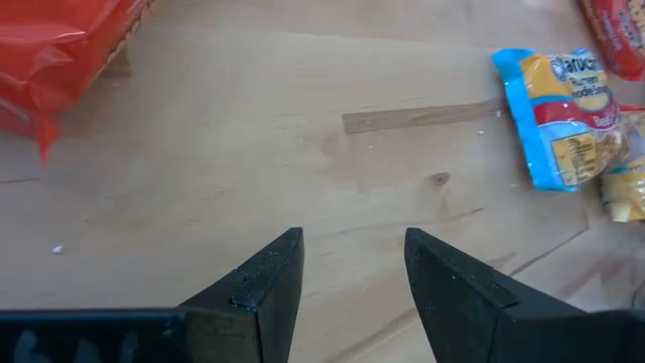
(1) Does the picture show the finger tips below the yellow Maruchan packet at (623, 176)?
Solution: yes
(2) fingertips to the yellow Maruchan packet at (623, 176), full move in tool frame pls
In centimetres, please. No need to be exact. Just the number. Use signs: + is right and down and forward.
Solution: [28, 4, 20]
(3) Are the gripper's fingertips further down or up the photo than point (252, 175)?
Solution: down
